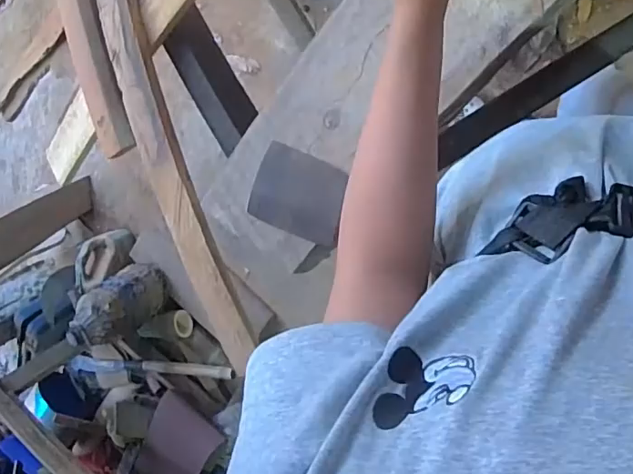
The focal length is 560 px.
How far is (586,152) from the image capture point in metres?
0.346

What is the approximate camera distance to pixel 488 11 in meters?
0.461

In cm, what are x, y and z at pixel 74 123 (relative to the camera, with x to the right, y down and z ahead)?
(-35.0, -14.3, 73.1)

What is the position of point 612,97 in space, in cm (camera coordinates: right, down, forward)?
(35.2, -16.7, 58.9)

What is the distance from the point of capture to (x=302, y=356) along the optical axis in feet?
1.052

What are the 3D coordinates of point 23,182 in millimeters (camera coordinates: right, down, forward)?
(-1024, -144, 1730)

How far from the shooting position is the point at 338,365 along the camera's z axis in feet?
1.000

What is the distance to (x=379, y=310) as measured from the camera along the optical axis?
34.3 cm

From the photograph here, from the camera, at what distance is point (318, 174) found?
22.09 inches

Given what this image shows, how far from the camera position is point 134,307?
134.6 centimetres

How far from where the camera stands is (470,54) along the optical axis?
1.569ft

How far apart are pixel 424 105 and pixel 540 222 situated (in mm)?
104

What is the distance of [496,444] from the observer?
20.2 centimetres

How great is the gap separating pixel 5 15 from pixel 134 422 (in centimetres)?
115.1
